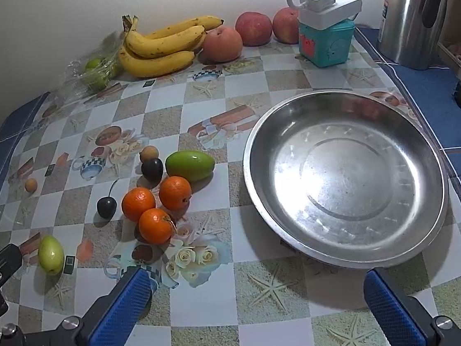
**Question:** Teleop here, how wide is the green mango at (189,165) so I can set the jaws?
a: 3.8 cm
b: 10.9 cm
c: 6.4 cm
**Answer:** a: 3.8 cm

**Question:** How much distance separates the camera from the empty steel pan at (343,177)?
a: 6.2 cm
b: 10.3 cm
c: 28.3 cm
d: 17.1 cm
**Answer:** c: 28.3 cm

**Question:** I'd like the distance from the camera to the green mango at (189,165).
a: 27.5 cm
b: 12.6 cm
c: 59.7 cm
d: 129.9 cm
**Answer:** a: 27.5 cm

